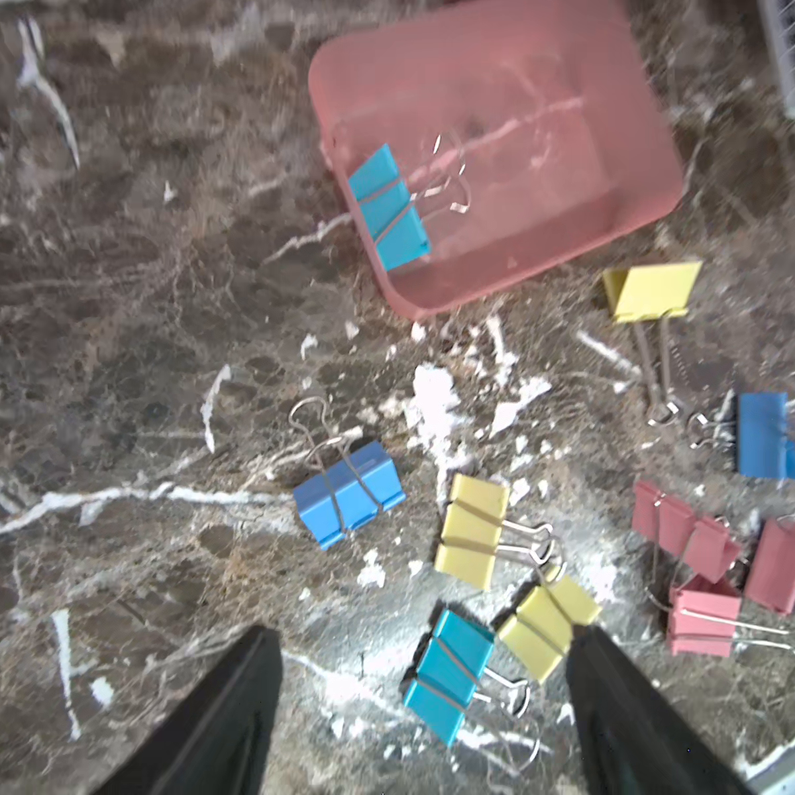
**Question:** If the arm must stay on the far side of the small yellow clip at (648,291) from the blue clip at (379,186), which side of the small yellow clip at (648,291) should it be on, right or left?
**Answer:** right

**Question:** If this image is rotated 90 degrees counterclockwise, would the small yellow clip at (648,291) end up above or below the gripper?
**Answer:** above

